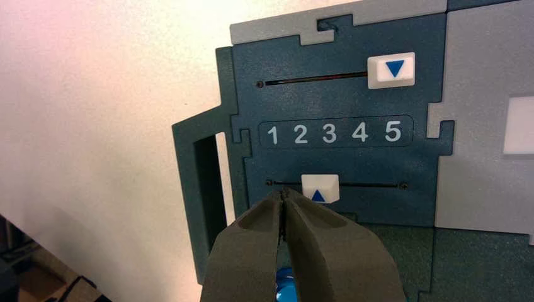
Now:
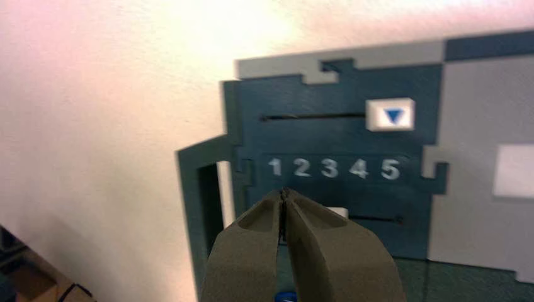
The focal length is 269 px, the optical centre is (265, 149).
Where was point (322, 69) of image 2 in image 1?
[318, 28]
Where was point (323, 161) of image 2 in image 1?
[324, 126]
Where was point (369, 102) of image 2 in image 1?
[369, 59]
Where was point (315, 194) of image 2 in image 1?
[316, 161]
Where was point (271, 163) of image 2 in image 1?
[271, 131]
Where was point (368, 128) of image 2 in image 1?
[368, 86]
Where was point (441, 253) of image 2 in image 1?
[448, 220]
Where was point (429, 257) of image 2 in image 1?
[436, 224]
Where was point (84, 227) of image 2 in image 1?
[87, 217]
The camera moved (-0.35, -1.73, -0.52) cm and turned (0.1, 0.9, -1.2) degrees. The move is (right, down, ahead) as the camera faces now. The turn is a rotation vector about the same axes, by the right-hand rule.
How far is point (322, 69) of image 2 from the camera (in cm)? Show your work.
Same point in image 1: (318, 28)
Lens distortion: small
Corrected for the turn = (318, 28) rotated by (-0.1, -0.9, 1.2) degrees = (316, 30)
Shift in y = 30 - 69 = -39 px
Pixels from centre = 30 - 149 = -119 px
Depth = (focal length * move down - pixels from centre * move ahead) / shift = (269 * (-1.73) - (-119) * (-0.52)) / (-39) = (-465.37 - 61.88) / (-39) = -527.25 / (-39) = 13.5 cm
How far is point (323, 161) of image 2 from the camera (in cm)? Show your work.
Same point in image 1: (324, 126)
Lens distortion: small
Corrected for the turn = (324, 126) rotated by (-0.1, -0.9, 1.2) degrees = (320, 128)
Shift in y = 128 - 161 = -33 px
Pixels from centre = 128 - 149 = -21 px
Depth = (focal length * move down - pixels from centre * move ahead) / shift = (269 * (-1.73) - (-21) * (-0.52)) / (-33) = (-465.37 - 10.92) / (-33) = -476.29 / (-33) = 14.4 cm
